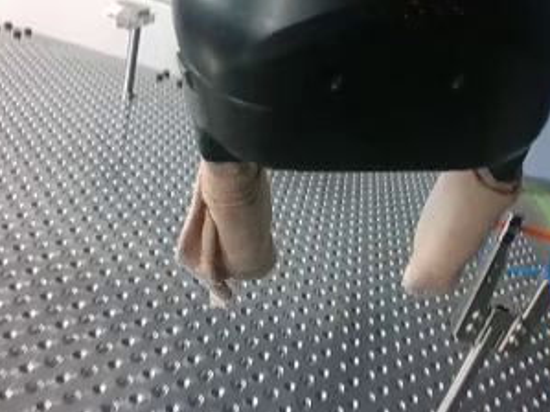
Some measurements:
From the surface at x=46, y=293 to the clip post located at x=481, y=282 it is 265 millimetres.
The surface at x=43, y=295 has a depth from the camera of 359 millimetres.
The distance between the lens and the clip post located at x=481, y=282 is 225 millimetres.
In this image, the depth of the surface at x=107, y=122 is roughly 637 millimetres.
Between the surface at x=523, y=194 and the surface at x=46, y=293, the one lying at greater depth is the surface at x=523, y=194.
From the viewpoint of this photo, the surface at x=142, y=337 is 345 millimetres away.
